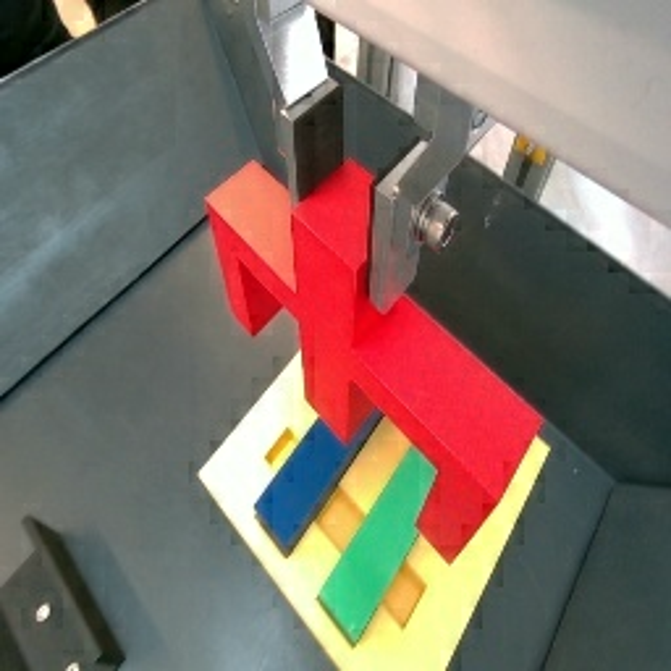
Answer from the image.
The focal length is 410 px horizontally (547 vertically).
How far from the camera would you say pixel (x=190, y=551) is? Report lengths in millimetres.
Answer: roughly 387 millimetres
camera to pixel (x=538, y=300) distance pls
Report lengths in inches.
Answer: roughly 14.9 inches
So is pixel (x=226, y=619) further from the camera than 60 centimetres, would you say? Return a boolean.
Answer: false
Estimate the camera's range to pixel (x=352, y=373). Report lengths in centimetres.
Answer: roughly 16.8 centimetres
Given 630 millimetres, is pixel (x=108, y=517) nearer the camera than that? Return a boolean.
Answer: true
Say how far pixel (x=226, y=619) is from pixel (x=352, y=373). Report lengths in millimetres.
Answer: roughly 284 millimetres
